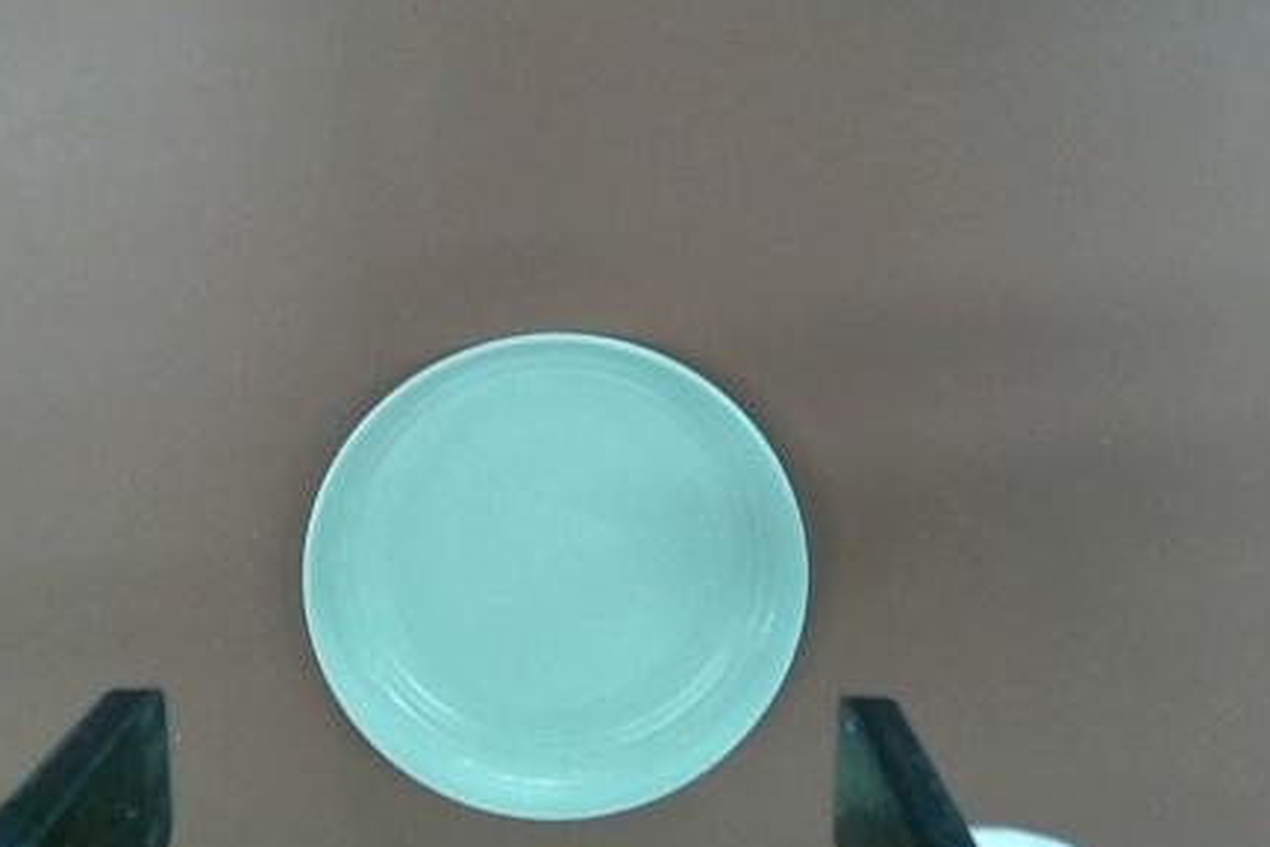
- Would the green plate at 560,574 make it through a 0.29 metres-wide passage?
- yes
